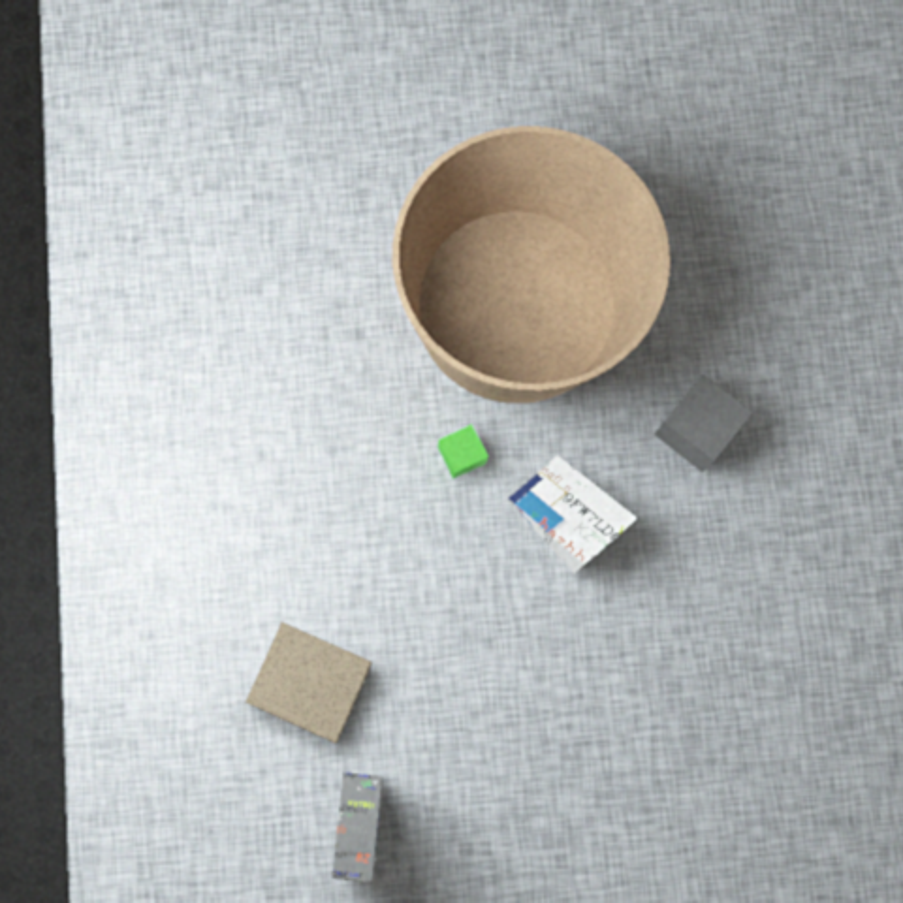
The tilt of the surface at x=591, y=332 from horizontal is 0°.
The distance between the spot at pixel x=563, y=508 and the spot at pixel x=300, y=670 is 20.9 centimeters.
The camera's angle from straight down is 12°.
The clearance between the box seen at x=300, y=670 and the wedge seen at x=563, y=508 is 14.6 centimeters.
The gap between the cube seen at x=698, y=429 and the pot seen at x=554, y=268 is 5.4 centimeters.
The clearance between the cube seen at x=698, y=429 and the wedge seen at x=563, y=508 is 6.1 centimeters.
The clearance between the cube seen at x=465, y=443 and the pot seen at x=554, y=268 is 2.2 centimeters.
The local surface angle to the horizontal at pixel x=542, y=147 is 81°.
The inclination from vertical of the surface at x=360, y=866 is 90°.
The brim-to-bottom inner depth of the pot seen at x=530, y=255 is 10.3 centimeters.
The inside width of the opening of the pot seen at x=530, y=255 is 17.1 centimeters.
